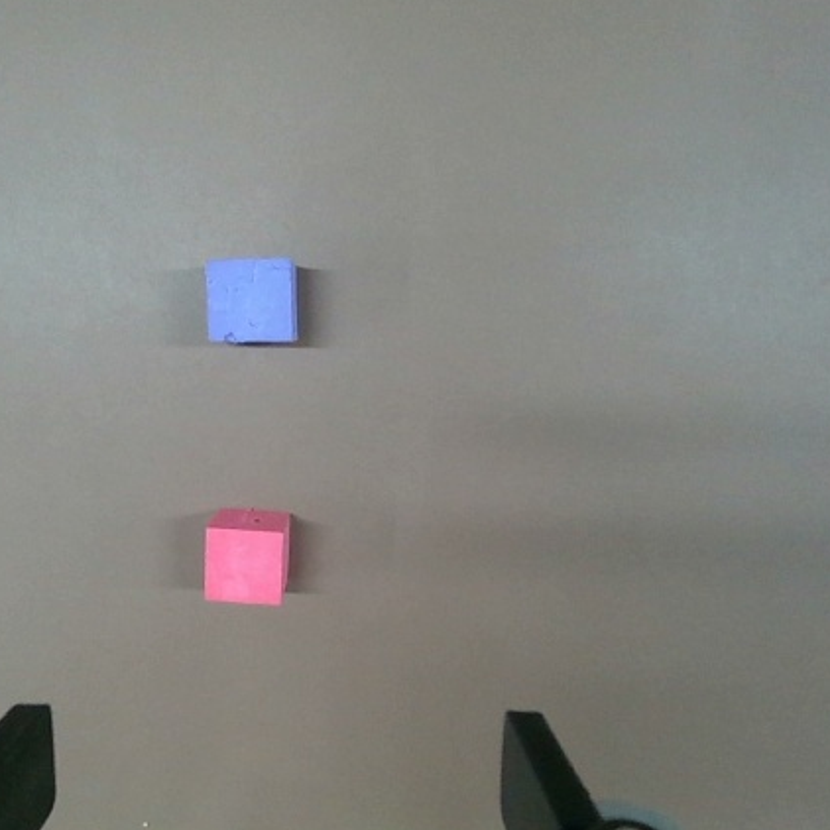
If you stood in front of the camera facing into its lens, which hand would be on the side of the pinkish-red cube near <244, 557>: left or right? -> Right.
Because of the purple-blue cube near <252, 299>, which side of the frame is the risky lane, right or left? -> Left.
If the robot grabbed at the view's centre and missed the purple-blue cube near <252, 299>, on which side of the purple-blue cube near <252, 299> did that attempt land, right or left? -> Right.
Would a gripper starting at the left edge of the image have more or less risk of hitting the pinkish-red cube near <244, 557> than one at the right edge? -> More.
